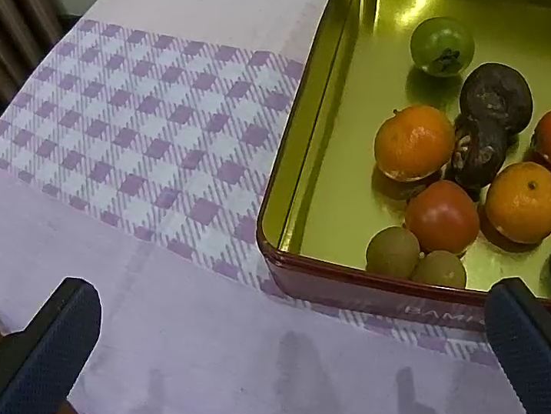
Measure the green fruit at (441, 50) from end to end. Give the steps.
Real span ≈ 3.5 cm
Endpoints: (441, 17), (441, 78)
Span in pixels = 78 - 17 = 61 px
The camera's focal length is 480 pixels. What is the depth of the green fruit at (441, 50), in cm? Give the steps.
Distance = focal length · real span / span in pixels = 480 · 3.5 / 61 = 27.5 cm
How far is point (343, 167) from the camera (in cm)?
24.7
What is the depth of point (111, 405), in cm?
18.9
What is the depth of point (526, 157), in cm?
23.7
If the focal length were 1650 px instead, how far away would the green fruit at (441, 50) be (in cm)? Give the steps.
Distance = focal length · real span / span in pixels = 1650 · 3.5 / 61 = 94.7 cm
